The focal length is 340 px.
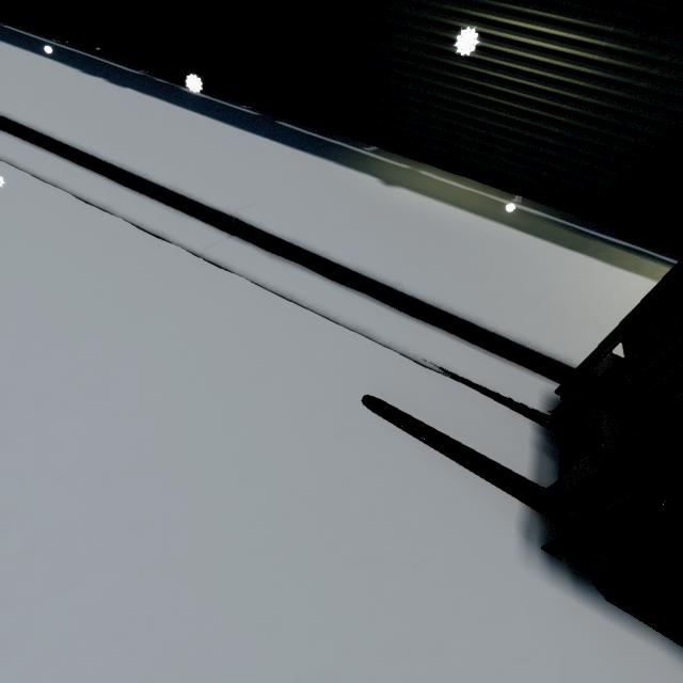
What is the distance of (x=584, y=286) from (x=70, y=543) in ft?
13.7

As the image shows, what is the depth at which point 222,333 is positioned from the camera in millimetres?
2248

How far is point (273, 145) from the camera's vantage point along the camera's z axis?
4785 mm

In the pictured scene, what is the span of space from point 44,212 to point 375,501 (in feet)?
11.4

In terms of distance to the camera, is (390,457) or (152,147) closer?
(390,457)

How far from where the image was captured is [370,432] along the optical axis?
6.30 ft

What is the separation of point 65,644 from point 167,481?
0.55 meters

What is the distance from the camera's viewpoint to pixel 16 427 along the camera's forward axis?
1542 mm

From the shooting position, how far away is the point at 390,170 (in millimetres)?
5094

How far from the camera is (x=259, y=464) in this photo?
1.63 meters

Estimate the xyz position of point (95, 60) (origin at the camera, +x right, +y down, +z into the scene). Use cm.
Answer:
(-488, -557, 677)

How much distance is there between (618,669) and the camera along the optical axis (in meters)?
1.32

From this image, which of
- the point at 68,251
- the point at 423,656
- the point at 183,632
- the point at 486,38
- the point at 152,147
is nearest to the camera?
the point at 183,632

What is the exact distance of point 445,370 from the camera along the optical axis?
2.32 metres

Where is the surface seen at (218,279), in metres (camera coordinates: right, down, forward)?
(-0.97, -0.49, 2.68)

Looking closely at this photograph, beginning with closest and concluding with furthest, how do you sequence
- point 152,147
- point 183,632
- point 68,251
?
point 183,632
point 68,251
point 152,147

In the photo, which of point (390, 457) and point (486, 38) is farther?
point (486, 38)

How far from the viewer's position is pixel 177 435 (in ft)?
5.47

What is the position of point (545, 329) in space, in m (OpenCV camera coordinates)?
(1.50, -0.09, 2.51)

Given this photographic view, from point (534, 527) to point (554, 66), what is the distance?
5.77m

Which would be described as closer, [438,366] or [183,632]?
[183,632]

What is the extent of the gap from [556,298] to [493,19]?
14.0 feet

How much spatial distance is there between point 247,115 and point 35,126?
327 centimetres
